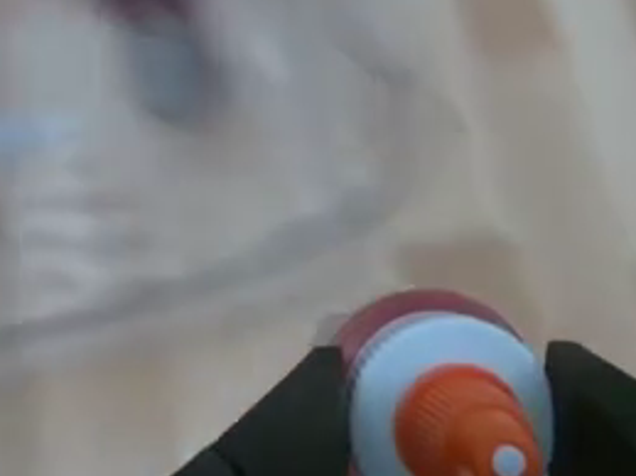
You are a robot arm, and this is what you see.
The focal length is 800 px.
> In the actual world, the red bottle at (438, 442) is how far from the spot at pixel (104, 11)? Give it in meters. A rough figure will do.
Somewhere around 0.29 meters.
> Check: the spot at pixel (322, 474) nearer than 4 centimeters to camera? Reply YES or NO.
NO.
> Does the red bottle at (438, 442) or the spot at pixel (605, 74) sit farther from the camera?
The spot at pixel (605, 74), by depth.
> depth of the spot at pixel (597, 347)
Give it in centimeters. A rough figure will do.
The spot at pixel (597, 347) sits about 29 centimeters away.
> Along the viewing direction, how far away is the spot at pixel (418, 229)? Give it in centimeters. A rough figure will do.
About 30 centimeters.
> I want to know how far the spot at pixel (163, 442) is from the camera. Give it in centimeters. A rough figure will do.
28 centimeters from the camera.
